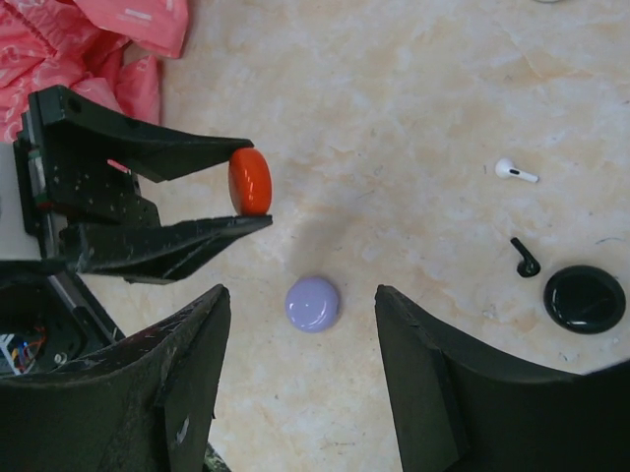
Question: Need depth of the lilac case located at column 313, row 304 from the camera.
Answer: About 338mm

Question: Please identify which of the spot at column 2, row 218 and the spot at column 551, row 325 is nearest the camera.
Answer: The spot at column 2, row 218

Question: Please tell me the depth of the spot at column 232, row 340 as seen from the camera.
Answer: About 385mm

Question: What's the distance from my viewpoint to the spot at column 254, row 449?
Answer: About 359mm

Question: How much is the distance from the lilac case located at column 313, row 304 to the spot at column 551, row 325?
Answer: About 187mm

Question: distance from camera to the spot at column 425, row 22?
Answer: About 363mm

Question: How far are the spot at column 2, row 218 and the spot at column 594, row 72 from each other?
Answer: About 403mm

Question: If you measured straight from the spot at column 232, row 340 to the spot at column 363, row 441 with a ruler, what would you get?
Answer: About 154mm

